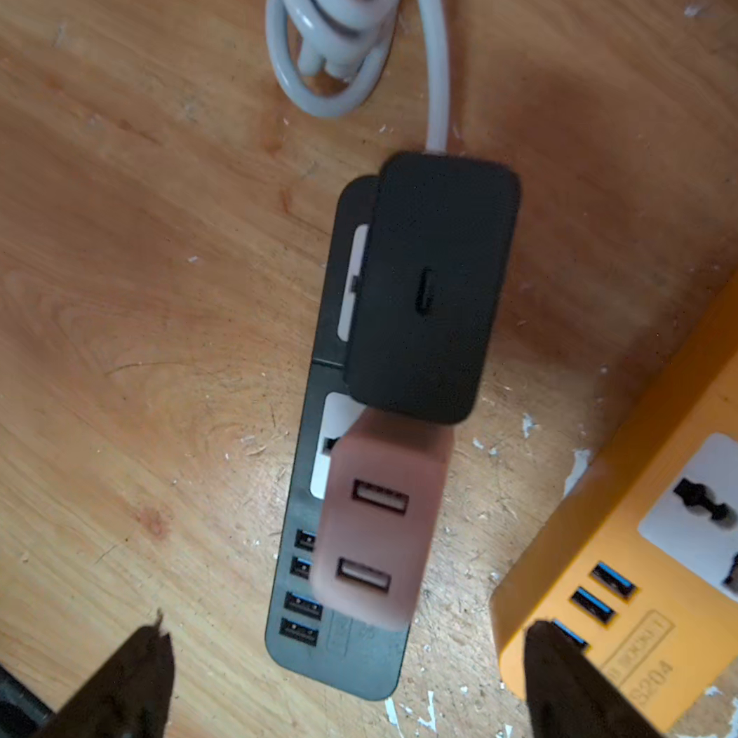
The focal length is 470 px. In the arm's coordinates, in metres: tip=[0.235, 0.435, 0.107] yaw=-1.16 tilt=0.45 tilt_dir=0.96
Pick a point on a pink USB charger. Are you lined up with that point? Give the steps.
Pink USB charger: pixel (379, 523)
Spot straight below the gripper: (362, 612)
Gap right in the picture ≈ 0.004 m
Gap up in the picture ≈ 0.020 m
Picture right, in the arm's axes = (cos(yaw), sin(yaw)) = (cos(-1.16), sin(-1.16)) = (0.399, -0.917)
Picture up, in the arm's axes = (-sin(yaw), cos(yaw)) = (0.917, 0.399)
Move = gap right · picture right + gap up · picture up = 0.004 · (0.399, -0.917) + 0.020 · (0.917, 0.399) = (0.020, 0.004) m
New position = tip + move = (0.235, 0.435) + (0.020, 0.004) = (0.255, 0.439) m
Length of the move = √(0.020² + 0.004²) = 0.02040 m
Lined up (within 0.02 m)? 0.02040 ≥ 0.02, so no
